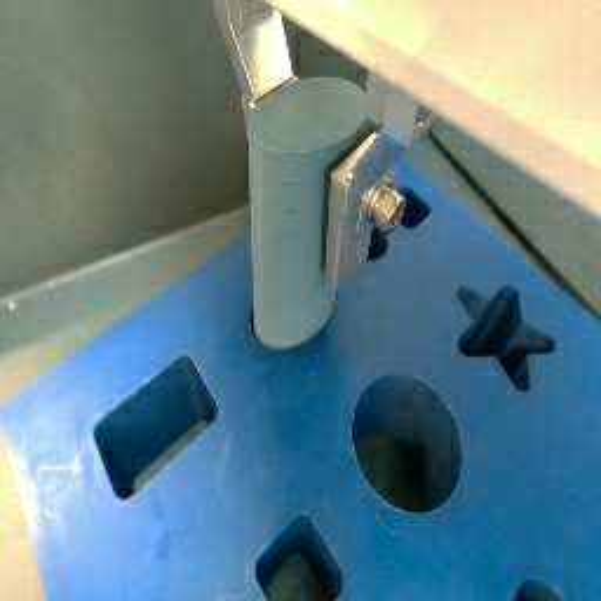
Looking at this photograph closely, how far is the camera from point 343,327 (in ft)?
0.548

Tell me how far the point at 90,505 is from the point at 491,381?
0.529 feet

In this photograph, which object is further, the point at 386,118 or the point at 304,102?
the point at 304,102

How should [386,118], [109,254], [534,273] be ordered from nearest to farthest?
[386,118], [534,273], [109,254]

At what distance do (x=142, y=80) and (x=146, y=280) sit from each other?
9.1 centimetres

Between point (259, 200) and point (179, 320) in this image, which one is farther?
point (179, 320)

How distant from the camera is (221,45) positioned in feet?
0.725

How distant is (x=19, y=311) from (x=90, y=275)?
42mm

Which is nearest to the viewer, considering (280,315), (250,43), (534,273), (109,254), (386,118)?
(386,118)

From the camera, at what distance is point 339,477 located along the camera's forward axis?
13.5 centimetres

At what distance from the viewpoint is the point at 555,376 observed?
0.519 feet

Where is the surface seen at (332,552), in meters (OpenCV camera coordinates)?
(0.013, 0.064, 0.123)

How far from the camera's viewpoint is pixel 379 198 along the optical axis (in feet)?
0.384

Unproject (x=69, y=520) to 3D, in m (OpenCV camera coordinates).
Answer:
(-0.077, 0.057, 0.125)

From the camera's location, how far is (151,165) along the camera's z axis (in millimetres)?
232

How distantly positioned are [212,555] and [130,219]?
0.177 meters

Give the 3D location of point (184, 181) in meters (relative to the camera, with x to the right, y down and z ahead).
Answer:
(-0.073, -0.060, 0.245)

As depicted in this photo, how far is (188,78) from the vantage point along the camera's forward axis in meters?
0.221

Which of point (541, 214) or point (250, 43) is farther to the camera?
point (541, 214)

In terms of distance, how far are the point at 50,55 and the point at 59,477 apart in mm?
161

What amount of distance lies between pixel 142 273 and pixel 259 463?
150 millimetres

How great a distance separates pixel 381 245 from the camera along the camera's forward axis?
19.5 cm

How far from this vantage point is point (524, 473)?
0.138 metres
